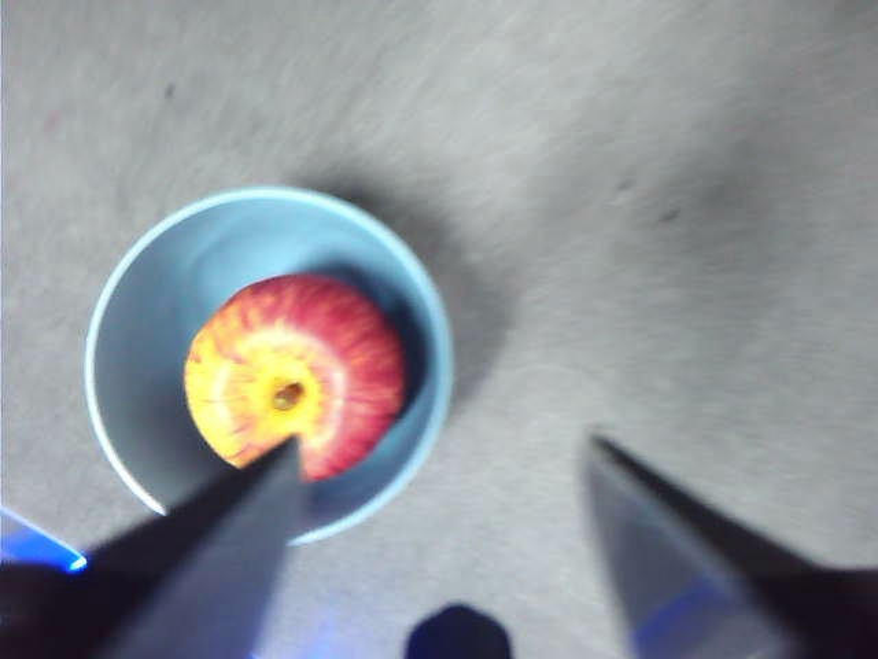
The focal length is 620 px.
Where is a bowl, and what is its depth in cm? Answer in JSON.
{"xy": [144, 294], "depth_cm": 22.3}
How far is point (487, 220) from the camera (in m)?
0.271
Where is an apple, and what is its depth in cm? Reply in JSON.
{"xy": [295, 375], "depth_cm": 20.4}
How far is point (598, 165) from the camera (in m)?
0.272
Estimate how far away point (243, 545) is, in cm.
9.5
